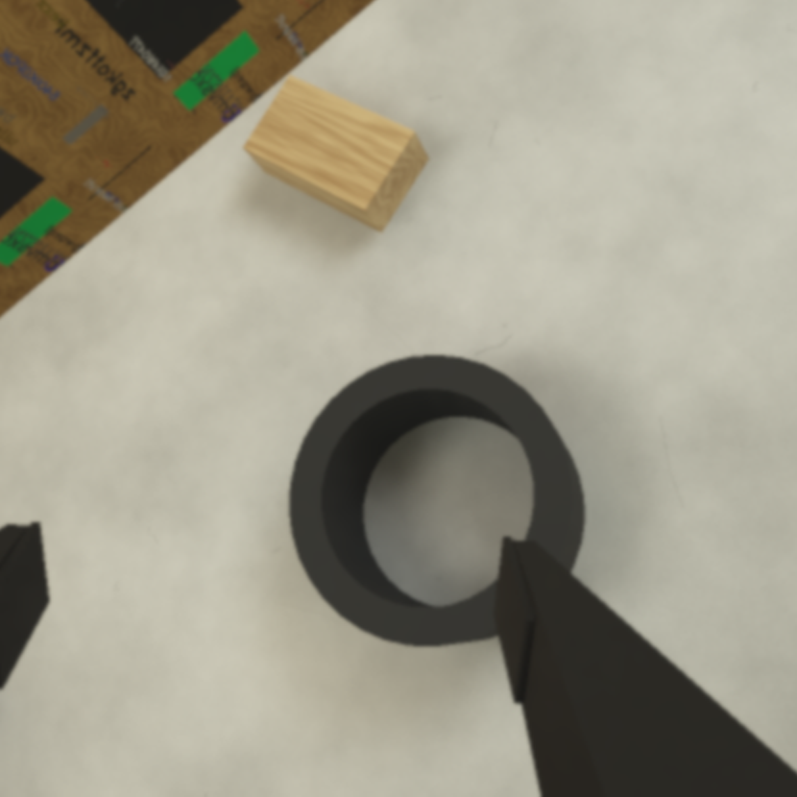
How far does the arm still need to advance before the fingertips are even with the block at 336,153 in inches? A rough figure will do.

around 11 inches

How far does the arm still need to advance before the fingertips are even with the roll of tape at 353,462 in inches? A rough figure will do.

around 7 inches

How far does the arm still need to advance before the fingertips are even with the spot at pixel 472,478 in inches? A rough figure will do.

around 8 inches

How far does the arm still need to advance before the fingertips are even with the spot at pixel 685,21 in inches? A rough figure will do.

around 11 inches

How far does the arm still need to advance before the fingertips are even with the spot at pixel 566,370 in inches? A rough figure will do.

around 8 inches

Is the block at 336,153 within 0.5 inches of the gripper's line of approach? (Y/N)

N

